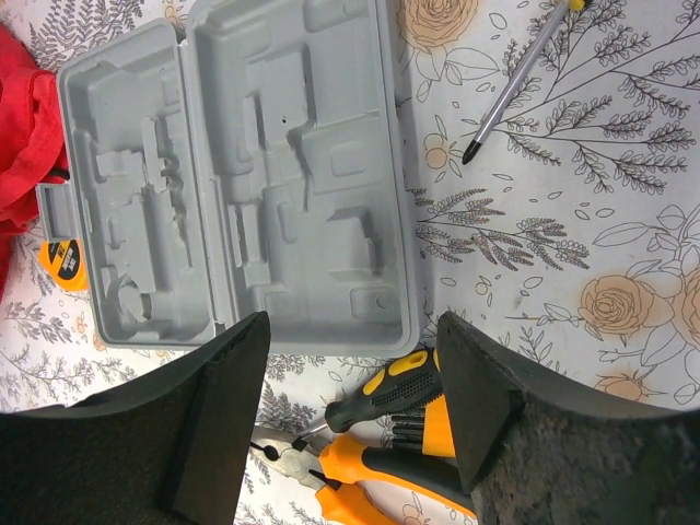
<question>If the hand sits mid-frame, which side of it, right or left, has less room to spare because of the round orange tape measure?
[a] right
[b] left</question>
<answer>[b] left</answer>
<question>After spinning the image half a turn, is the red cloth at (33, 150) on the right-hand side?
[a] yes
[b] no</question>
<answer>[a] yes</answer>
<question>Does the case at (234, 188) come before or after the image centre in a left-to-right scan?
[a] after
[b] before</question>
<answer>[b] before</answer>
